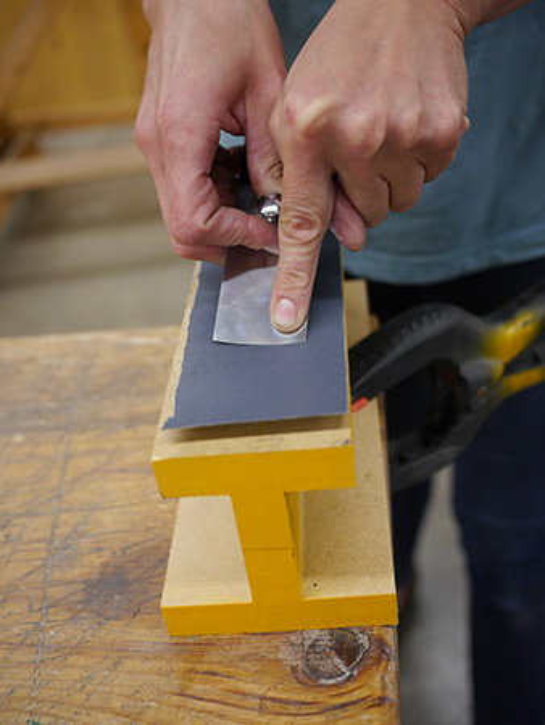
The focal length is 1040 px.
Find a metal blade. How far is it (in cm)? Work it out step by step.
Pixel: (249, 302)
Opposite edges: (242, 247), (255, 343)
Apparent size = sqrt((255 - 242)^2 + (343 - 247)^2) = 97 px
Physical size ≈ 4.4 cm
Depth = focal length * physical size / apparent size = 1040 * 4.4 / 97 = 47.2 cm
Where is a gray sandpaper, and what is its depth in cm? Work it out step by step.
Pixel: (265, 366)
Opposite edges: (165, 424), (344, 324)
Apparent size = sqrt((344 - 165)^2 + (424 - 324)^2) = 205 px
Physical size ≈ 8.5 cm
Depth = focal length * physical size / apparent size = 1040 * 8.5 / 205 = 43.1 cm
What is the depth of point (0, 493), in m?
0.542
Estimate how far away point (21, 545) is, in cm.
51.3
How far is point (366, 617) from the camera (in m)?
0.455
